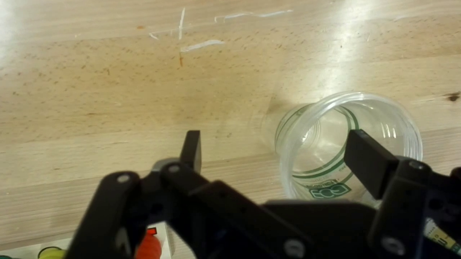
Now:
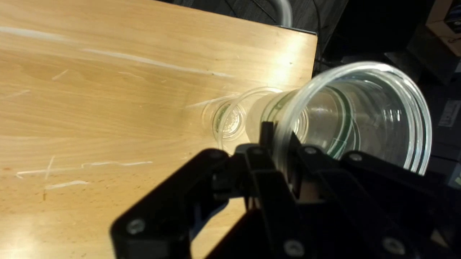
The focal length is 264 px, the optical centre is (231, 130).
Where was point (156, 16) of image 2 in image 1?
out of view
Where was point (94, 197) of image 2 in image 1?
[232, 61]
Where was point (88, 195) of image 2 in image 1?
[225, 58]
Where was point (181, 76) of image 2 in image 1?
out of view
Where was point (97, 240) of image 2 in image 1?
[241, 116]
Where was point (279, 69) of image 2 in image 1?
out of view
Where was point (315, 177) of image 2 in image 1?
on the gripper
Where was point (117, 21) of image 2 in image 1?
out of view
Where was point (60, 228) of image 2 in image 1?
[201, 101]
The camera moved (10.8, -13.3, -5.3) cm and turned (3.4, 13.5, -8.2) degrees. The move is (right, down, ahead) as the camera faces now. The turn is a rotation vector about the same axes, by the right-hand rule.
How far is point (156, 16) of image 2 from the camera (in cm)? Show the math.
Same point in image 1: out of view, so can't triangulate
Depth by eye ≈ 30.0 cm
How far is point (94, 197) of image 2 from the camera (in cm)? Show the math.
Same point in image 1: (232, 61)
Lens distortion: small
Corrected for the turn = (232, 61) rotated by (-3.4, -13.5, 8.2) degrees = (178, 73)
Disparity in y = 73 − 197 = -124 px
Pixels from centre = 73 − 130 = -57 px
Depth = (focal length × move down − pixels from centre × move ahead) ÷ disparity = (264 × (-13.3) − (-57) × (-5.3)) ÷ (-124) = (-3511.2 − 302.1) ÷ (-124) = -3813.3 ÷ (-124) = 30.8 cm
